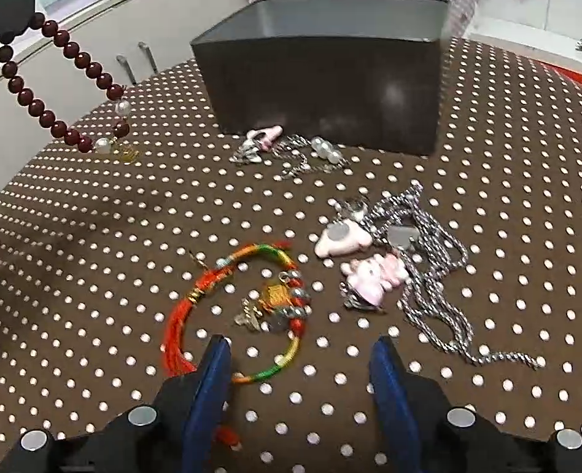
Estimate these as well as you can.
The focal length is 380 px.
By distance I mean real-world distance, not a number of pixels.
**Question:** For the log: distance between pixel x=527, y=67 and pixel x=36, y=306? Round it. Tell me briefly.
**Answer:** That's roughly 15 inches.

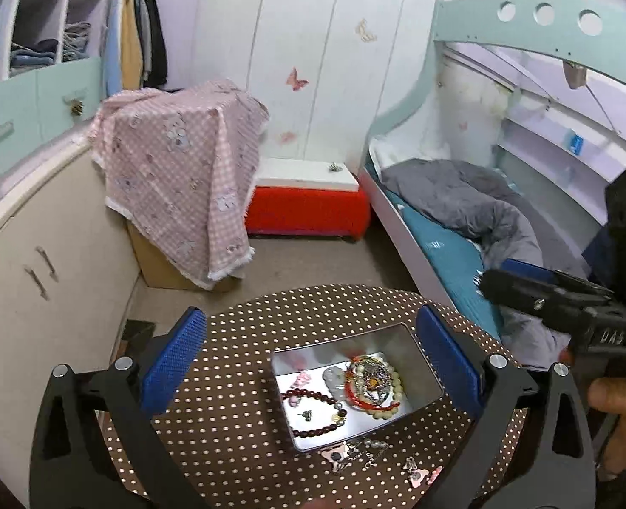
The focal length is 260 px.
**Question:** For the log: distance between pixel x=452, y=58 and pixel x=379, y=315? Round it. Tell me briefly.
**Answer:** That's roughly 69 inches.

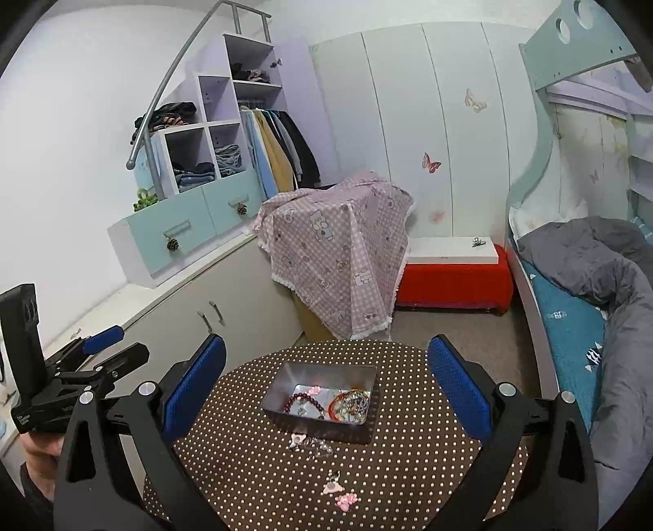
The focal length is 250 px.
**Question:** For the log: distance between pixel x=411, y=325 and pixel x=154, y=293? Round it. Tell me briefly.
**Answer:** That's roughly 53 inches.

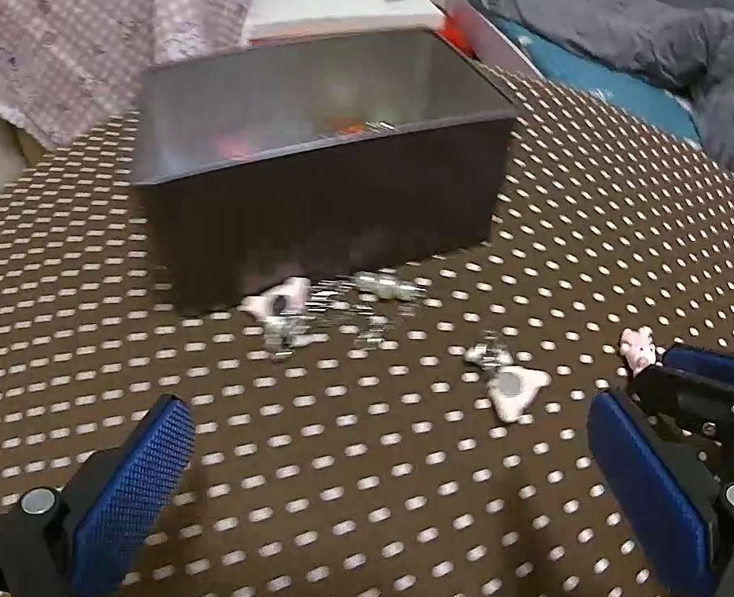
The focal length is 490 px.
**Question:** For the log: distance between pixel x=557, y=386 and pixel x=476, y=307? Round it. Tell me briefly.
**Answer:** That's roughly 2 inches.

